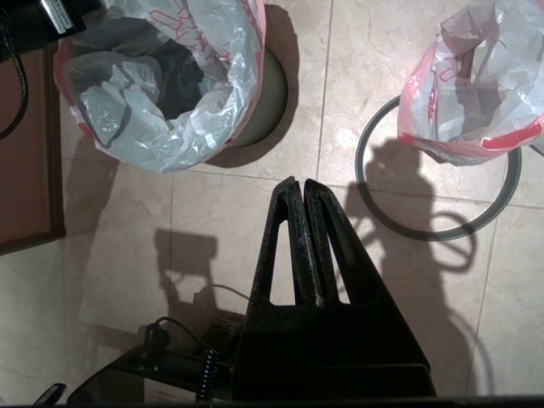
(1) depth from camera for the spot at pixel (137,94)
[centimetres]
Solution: That's 50.4 cm.
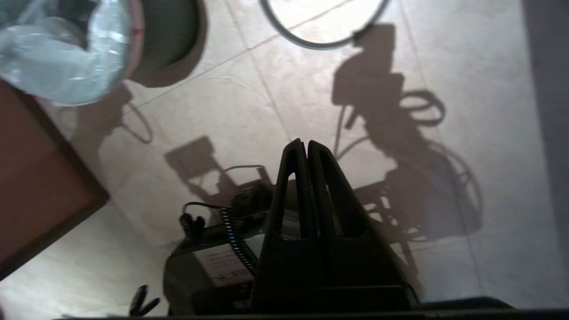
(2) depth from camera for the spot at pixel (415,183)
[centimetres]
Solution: That's 64.8 cm.
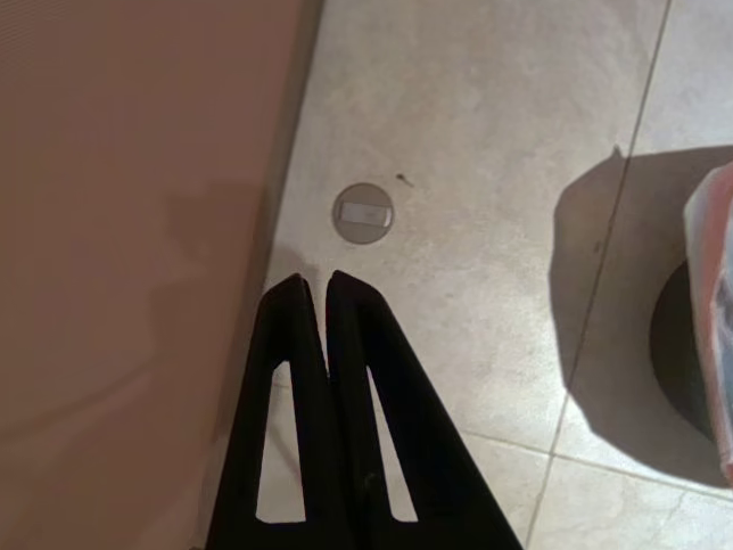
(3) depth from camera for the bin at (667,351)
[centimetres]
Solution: That's 69.7 cm.
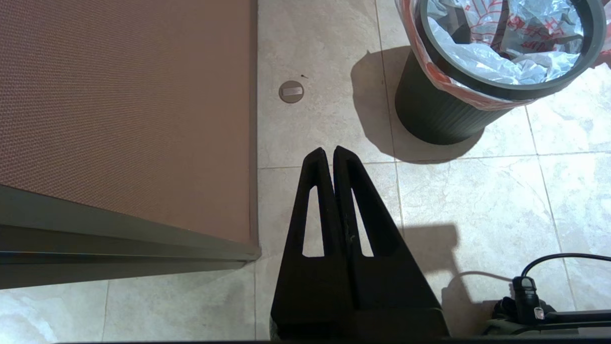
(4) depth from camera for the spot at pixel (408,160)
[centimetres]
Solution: That's 70.5 cm.
